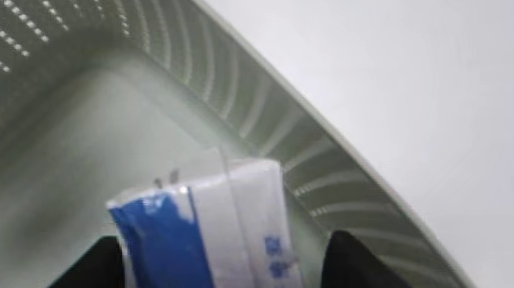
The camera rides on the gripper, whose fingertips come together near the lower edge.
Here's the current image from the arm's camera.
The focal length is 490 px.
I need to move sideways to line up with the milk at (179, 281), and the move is 0.4 in left.
